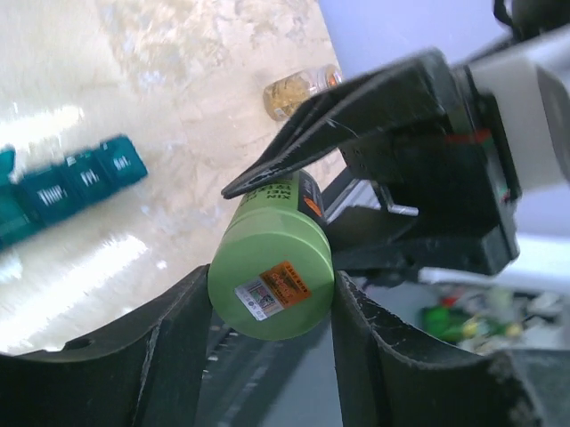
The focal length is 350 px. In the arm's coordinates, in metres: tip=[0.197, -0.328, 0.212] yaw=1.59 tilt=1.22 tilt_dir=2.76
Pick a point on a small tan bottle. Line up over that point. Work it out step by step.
Small tan bottle: pixel (283, 95)
Spot straight below the gripper: (271, 273)
Gap right in the picture ≈ 0.180 m
Gap up in the picture ≈ 0.230 m
Picture right, in the arm's axes = (cos(yaw), sin(yaw)) = (cos(1.59), sin(1.59)) = (-0.019, 1.000)
Picture up, in the arm's axes = (-sin(yaw), cos(yaw)) = (-1.000, -0.019)
Move = gap right * picture right + gap up * picture up = 0.180 * (-0.019, 1.000) + 0.230 * (-1.000, -0.019) = (-0.233, 0.176) m
Target = tip + move = (0.197, -0.328) + (-0.233, 0.176) = (-0.036, -0.152) m
Length of the move = sqrt((-0.233)^2 + 0.176^2) = 0.292 m
Lined up before the move (within 0.02 m)? 0.292 >= 0.02, so no
